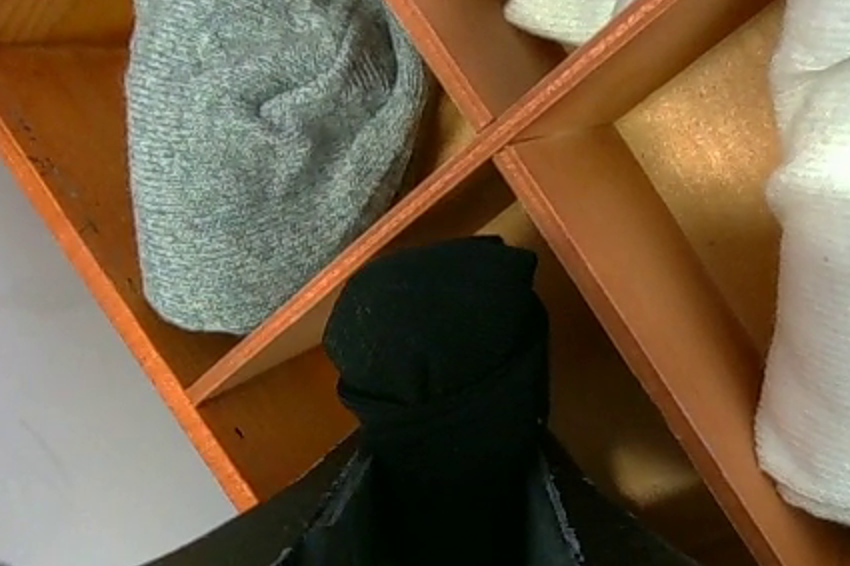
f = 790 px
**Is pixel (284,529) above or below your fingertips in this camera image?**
below

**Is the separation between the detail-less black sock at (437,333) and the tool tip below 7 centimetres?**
yep

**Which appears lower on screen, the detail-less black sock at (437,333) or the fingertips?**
the fingertips

